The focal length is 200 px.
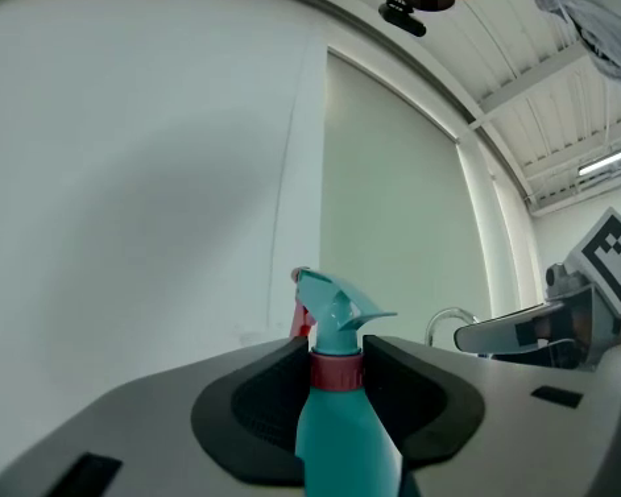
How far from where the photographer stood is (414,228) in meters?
0.833

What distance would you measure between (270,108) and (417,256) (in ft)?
2.565

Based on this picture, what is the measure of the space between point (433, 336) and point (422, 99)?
1.710 m

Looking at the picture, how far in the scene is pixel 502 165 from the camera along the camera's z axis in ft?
5.667

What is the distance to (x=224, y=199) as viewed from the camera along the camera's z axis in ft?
1.125

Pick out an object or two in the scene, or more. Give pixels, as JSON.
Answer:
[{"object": "red collar", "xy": [336, 372]}]

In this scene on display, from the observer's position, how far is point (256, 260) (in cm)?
34.2

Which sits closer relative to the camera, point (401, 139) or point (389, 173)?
point (389, 173)

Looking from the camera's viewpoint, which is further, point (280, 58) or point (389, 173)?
point (389, 173)

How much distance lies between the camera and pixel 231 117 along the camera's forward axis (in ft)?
1.262

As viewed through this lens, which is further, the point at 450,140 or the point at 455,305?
the point at 450,140

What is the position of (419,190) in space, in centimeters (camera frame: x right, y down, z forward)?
(58.5, -31.3, 94.2)

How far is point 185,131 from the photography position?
1.102ft

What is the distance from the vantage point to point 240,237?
0.339 m

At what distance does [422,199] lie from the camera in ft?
3.051

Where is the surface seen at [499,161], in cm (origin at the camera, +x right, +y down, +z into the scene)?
(227.6, -105.9, 165.9)

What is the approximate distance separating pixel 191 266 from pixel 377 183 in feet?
2.474

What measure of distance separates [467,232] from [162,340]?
5.151 feet
